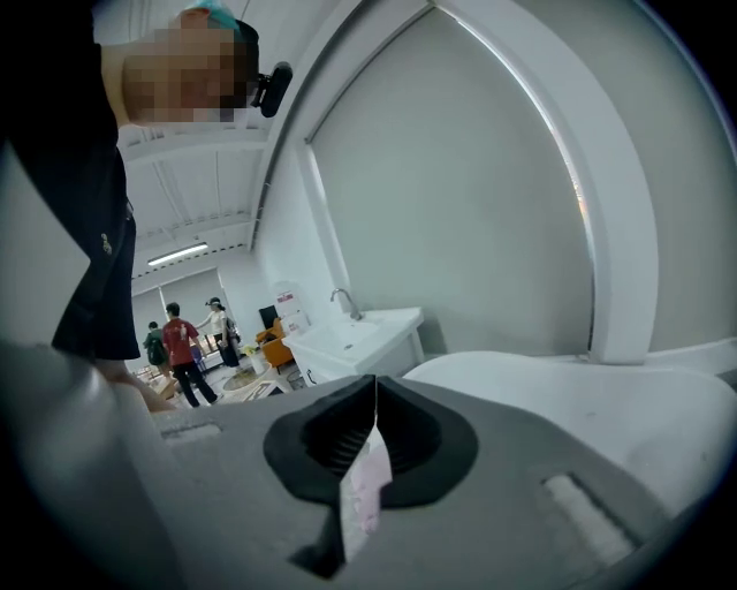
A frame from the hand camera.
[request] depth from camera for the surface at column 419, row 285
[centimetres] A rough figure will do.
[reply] 108 cm
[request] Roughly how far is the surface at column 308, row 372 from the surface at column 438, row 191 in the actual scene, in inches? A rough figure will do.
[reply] 57 in
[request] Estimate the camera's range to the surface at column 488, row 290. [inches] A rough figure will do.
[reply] 31 in
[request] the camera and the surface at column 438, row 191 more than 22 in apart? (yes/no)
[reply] yes
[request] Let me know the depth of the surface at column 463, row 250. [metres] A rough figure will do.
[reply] 0.83 m
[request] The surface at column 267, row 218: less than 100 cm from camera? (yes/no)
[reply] no
